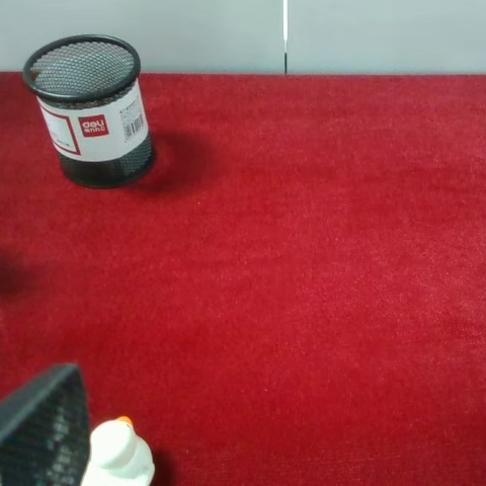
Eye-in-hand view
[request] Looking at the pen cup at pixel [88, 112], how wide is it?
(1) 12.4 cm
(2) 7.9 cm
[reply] 2
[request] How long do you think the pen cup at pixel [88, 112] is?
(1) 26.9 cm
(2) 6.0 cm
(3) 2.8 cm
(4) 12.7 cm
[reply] 4
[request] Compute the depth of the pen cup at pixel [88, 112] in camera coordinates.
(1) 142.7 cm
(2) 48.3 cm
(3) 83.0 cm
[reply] 2
